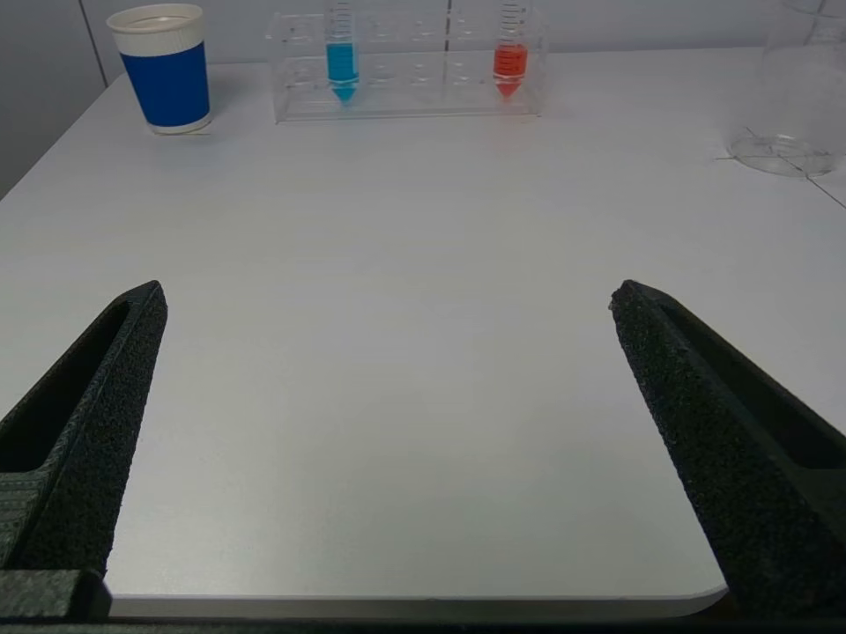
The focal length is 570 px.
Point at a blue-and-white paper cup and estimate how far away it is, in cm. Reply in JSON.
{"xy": [158, 29], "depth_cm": 44.7}
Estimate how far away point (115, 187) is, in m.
0.442
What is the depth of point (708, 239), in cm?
35.5
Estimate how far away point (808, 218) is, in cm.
36.7
